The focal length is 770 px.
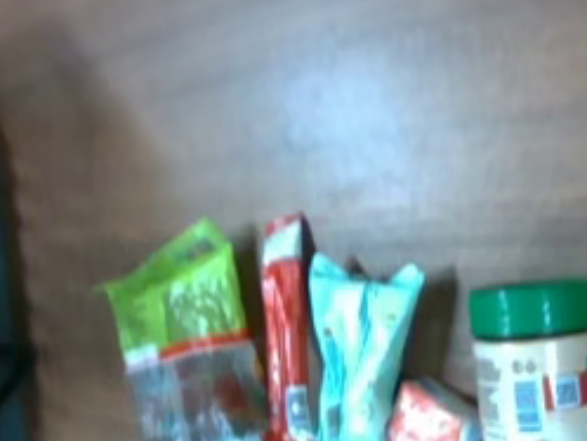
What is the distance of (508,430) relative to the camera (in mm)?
343

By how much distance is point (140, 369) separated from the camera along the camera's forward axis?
0.576m

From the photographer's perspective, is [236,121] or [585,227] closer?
[585,227]

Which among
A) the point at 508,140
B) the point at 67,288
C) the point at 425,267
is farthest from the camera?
the point at 67,288

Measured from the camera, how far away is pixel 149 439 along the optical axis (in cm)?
57.0

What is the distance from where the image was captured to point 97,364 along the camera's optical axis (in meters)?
0.643

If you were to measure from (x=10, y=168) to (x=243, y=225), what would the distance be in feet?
0.903

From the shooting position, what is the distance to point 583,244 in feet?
1.270

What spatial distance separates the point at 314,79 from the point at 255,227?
10.7cm

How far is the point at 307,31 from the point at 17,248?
0.354m

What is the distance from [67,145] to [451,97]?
1.152 ft

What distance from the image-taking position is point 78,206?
25.66 inches

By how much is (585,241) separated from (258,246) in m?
0.227

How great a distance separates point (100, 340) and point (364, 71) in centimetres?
31.9

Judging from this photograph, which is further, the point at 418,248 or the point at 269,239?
the point at 269,239

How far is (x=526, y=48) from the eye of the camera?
1.337 feet

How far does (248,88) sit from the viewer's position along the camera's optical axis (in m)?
0.534

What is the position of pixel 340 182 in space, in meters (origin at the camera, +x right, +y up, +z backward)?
(0.031, 0.023, -0.486)

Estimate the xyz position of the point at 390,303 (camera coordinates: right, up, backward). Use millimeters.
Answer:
(55, -46, -424)

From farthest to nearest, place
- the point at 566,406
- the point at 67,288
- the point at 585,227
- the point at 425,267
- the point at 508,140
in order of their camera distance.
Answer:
the point at 67,288
the point at 425,267
the point at 508,140
the point at 585,227
the point at 566,406

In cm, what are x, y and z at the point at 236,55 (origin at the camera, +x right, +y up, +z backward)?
(-3.5, 11.0, -54.0)

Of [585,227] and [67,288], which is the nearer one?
[585,227]

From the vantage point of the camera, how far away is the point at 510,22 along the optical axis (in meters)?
0.413
